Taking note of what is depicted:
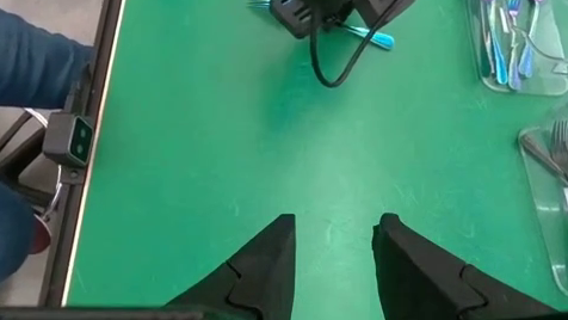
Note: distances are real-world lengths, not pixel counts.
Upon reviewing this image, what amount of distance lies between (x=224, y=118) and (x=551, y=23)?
527 mm

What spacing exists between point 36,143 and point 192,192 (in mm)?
987

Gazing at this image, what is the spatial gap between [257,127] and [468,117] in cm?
28.8

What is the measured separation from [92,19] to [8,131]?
0.491 m

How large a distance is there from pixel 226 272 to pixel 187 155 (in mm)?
397

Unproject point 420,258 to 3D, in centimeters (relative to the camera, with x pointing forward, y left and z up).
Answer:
(7.6, -2.7, -2.0)

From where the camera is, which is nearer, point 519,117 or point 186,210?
point 186,210

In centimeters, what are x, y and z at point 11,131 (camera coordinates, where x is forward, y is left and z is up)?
(119.7, 82.6, 8.5)

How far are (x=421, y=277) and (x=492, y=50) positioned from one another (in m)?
0.571

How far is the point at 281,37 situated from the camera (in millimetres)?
514

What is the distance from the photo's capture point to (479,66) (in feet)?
1.779

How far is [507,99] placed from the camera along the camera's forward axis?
53.5 centimetres

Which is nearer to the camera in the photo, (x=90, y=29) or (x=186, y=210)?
(x=186, y=210)

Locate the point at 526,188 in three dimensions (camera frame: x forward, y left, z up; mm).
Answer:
(501, -325, -37)

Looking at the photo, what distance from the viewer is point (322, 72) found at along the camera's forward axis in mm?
508

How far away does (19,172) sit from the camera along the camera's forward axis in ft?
3.908

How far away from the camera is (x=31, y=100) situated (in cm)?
71.2

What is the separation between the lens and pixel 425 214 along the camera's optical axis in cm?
47.2

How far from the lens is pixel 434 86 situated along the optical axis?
0.525 meters

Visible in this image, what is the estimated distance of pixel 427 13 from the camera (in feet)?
1.830

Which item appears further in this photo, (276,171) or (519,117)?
(519,117)

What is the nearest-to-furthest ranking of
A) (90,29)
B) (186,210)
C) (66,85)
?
(186,210) < (66,85) < (90,29)

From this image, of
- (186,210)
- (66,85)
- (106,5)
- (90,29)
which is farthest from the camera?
(90,29)
